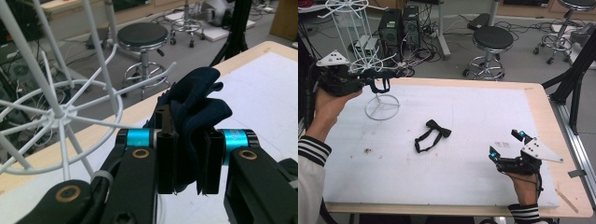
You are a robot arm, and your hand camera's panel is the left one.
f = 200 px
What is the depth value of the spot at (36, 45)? Depth: 2.288 m.
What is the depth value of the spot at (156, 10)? Depth: 2.738 m.
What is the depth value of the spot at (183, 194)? Depth: 0.314 m.
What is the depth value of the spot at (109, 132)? Depth: 0.137 m.
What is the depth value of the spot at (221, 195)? Depth: 0.305 m.
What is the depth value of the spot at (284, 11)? Depth: 1.895 m.
